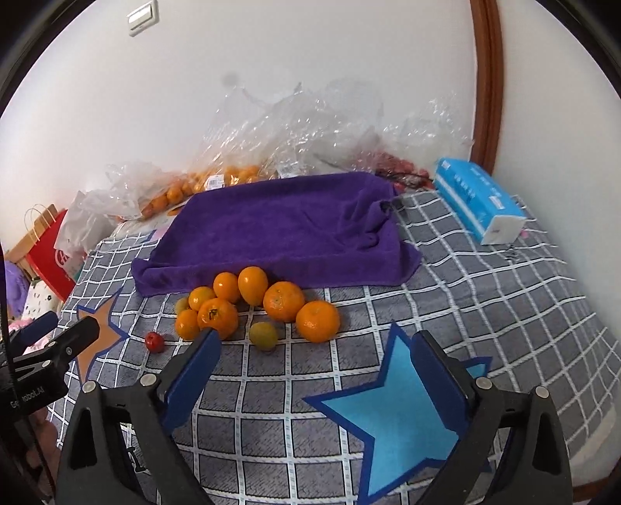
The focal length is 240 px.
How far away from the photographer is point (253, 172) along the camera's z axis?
0.450 metres

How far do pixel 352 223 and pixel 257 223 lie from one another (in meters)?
0.147

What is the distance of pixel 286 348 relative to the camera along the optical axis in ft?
0.714

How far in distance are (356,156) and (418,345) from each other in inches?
14.31

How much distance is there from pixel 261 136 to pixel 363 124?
0.211 meters

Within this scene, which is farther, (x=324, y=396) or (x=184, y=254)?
(x=184, y=254)

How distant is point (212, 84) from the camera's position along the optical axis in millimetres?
381

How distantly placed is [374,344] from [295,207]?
254 mm

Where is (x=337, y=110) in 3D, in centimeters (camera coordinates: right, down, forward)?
(3.3, -23.6, 31.0)

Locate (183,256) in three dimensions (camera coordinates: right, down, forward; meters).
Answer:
(-0.200, -0.013, 0.324)

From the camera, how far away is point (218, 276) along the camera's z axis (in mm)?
247

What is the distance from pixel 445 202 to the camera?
0.334 m

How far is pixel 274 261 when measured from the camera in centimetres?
25.1

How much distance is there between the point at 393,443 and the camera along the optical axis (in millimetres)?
141

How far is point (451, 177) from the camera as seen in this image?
0.314 m

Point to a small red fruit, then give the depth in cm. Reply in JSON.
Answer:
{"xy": [154, 342], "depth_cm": 21.2}

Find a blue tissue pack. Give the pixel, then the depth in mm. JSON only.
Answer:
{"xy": [479, 198], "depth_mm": 261}

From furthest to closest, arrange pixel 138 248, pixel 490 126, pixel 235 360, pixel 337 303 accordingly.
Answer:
pixel 490 126 > pixel 138 248 > pixel 337 303 > pixel 235 360

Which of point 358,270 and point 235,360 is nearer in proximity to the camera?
point 235,360

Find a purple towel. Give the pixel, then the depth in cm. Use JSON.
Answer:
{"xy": [280, 229], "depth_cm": 34.4}
